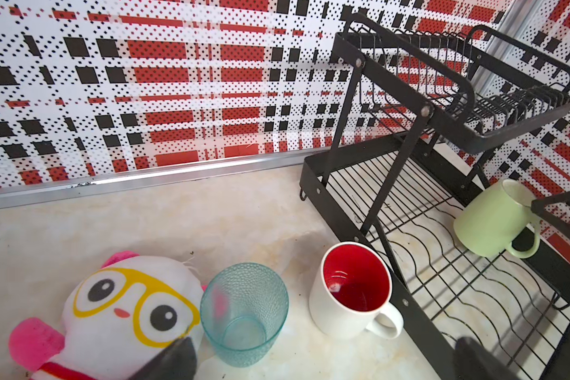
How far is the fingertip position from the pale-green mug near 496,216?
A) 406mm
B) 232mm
A
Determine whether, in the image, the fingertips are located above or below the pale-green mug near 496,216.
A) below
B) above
A
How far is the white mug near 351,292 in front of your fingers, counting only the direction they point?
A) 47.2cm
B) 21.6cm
B
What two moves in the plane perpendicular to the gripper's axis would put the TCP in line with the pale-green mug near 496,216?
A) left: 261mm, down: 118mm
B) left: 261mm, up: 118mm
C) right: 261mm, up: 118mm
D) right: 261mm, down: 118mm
D
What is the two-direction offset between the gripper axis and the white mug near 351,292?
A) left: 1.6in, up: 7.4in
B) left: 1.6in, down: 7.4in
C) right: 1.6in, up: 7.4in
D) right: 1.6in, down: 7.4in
D
